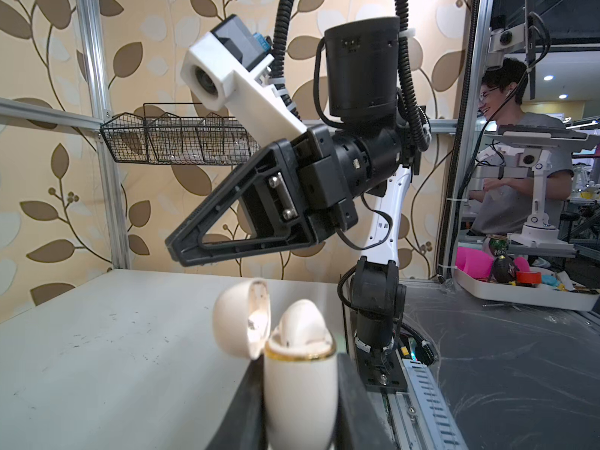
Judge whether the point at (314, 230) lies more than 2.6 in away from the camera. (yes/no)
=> Yes.
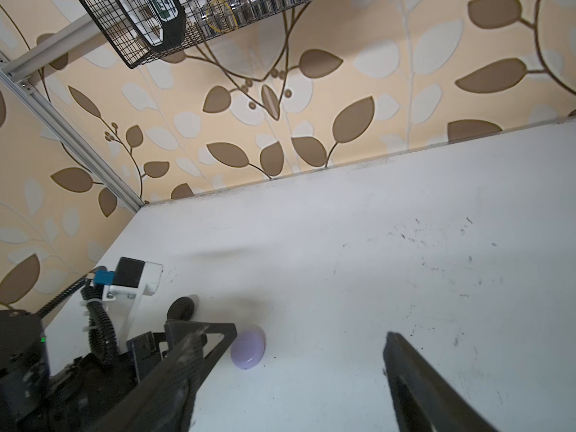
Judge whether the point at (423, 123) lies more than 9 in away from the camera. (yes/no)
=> Yes.
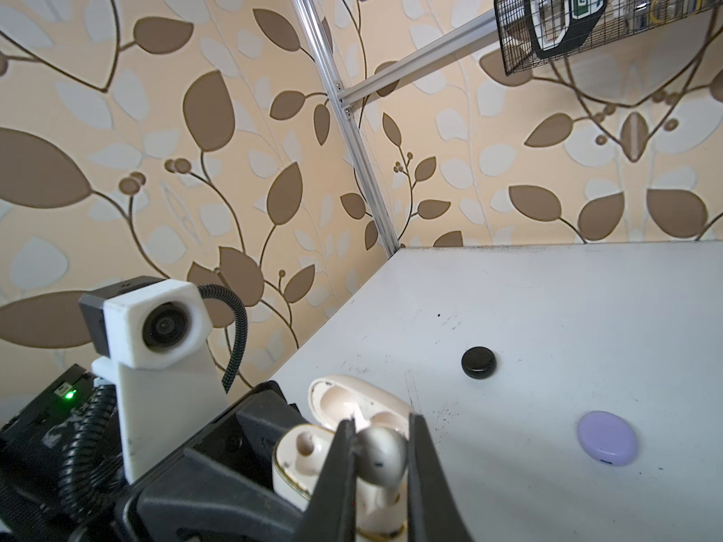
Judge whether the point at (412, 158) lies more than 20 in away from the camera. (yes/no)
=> Yes.
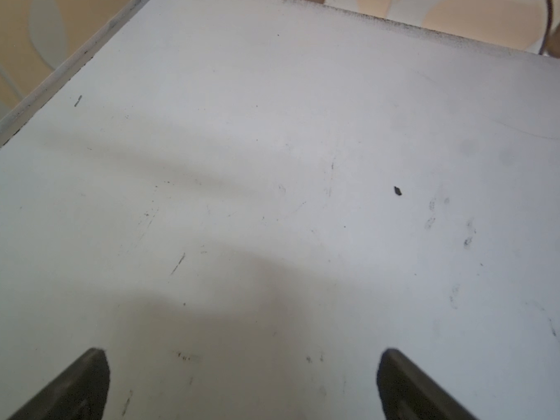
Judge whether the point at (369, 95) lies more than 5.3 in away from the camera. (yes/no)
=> Yes.
